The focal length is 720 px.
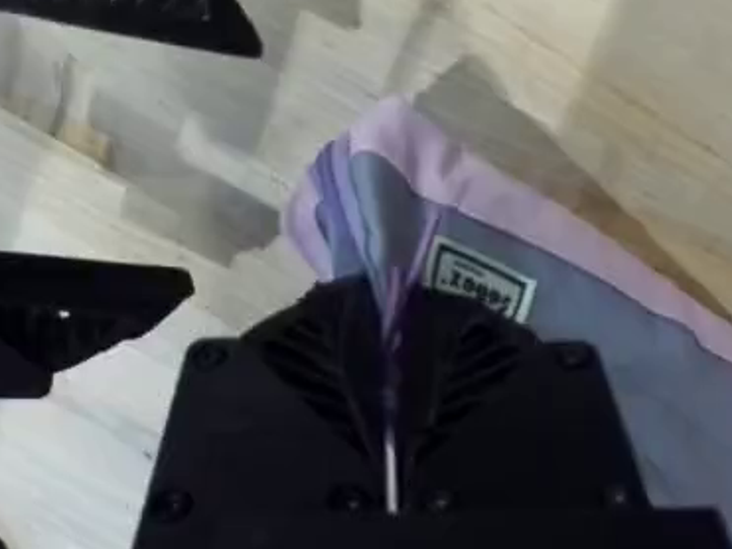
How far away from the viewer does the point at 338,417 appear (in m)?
0.156

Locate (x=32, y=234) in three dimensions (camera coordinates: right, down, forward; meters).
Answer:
(-0.185, -0.023, 0.405)

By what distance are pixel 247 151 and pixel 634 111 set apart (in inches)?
7.09

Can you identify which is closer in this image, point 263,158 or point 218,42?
point 218,42

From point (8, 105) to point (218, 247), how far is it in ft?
0.435

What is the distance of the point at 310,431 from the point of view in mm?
149

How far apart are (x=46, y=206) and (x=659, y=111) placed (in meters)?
0.314

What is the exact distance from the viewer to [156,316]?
0.281m

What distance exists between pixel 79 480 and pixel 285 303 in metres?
0.198

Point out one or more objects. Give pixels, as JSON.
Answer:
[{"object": "soft lavender fabric pouch", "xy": [614, 358]}]

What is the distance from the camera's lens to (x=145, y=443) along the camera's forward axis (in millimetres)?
439

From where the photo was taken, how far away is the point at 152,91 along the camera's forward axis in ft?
1.168

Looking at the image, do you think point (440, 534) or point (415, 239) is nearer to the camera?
point (440, 534)

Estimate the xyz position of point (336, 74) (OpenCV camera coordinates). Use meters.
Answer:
(-0.014, -0.092, 0.329)

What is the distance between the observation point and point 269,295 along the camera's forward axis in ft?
1.247

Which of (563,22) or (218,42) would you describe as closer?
(218,42)

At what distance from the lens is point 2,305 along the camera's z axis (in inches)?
9.65

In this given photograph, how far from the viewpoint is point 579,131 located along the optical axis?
311mm
